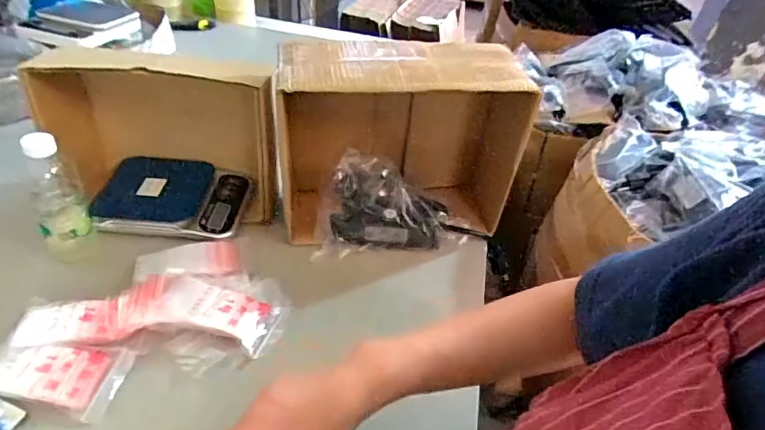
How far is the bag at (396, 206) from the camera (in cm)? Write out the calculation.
Edges: (316, 227), (471, 227)
Real span ≈ 21.8 cm
Apparent span = 471 - 316 = 155 px
Focal length ≈ 470 px
Distance = focal length × real span / apparent span = 470 × 21.8 / 155 = 66.1 cm
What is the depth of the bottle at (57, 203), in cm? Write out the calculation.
Edges: (44, 132), (74, 259)
Real span ≈ 15.8 cm
Apparent span = √((74 - 44)² + (259 - 132)²) = 130 px
Distance = focal length × real span / apparent span = 470 × 15.8 / 130 = 57.1 cm
